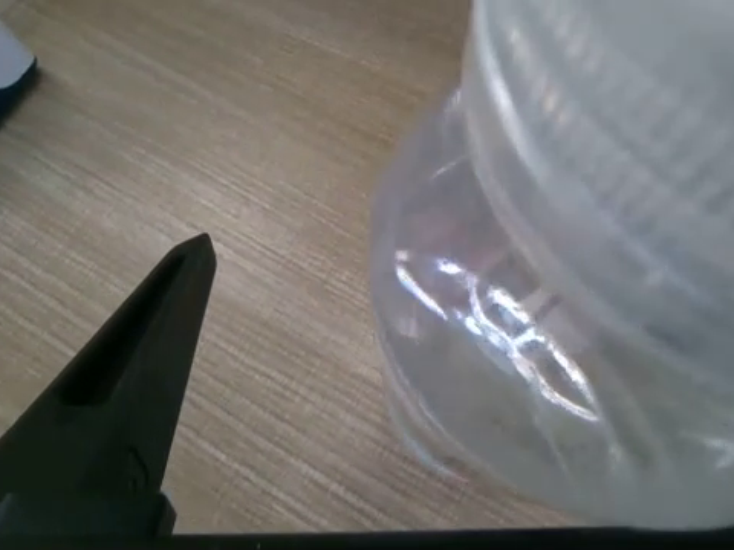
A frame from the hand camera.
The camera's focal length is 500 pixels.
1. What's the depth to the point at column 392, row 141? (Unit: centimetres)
23.0
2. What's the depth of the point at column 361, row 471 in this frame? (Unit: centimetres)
18.9
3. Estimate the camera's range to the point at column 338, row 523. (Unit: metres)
0.185
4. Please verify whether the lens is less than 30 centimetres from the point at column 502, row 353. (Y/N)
Y
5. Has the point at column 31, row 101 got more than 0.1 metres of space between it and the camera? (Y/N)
Y
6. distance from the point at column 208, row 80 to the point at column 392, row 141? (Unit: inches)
3.9
